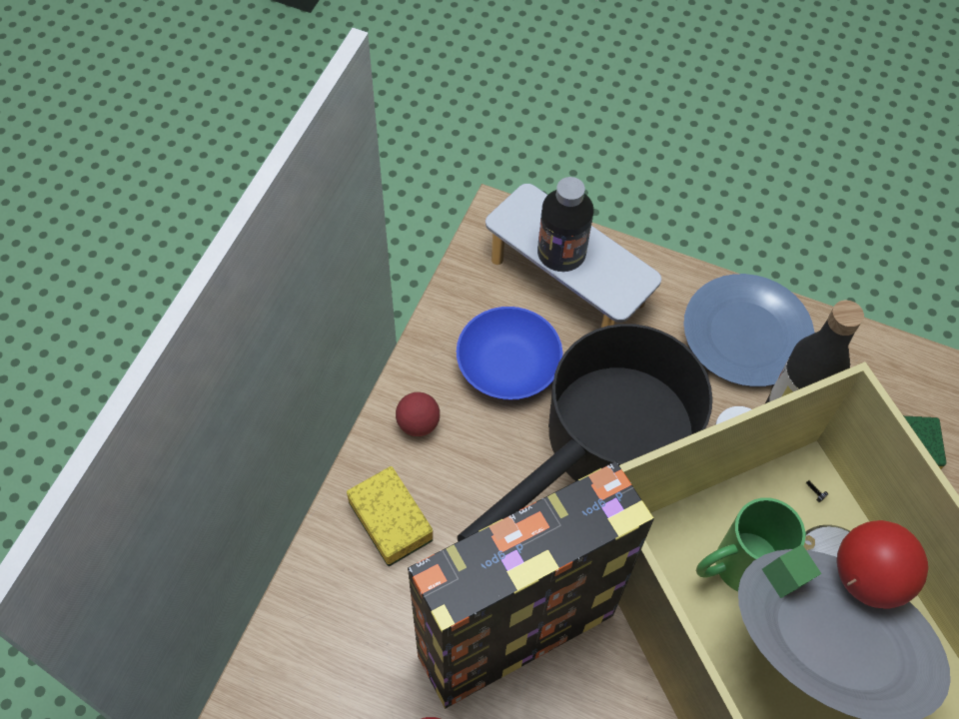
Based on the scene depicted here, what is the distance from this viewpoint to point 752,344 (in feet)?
4.410

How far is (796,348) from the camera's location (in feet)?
3.875

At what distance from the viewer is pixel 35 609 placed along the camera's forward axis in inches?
41.51

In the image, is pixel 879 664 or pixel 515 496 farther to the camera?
pixel 515 496

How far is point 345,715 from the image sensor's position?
1.133 meters

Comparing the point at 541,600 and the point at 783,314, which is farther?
the point at 783,314

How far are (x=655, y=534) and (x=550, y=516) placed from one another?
0.322 m

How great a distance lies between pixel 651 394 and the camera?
130.9cm

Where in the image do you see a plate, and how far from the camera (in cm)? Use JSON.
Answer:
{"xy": [845, 644], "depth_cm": 104.4}

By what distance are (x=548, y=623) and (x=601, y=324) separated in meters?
0.393

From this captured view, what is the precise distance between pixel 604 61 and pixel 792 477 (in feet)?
4.540

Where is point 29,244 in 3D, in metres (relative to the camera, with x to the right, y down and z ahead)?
(-0.854, -0.219, 2.162)

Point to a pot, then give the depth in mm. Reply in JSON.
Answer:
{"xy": [613, 407], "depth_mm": 1300}

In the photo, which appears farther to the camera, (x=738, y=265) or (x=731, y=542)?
(x=738, y=265)

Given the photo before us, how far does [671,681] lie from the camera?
110.9 cm

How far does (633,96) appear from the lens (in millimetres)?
2368

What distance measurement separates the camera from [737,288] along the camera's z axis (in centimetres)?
137.3

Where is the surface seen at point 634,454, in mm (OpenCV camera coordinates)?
(173, 107, 1272)

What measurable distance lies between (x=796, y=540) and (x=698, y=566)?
10.2cm
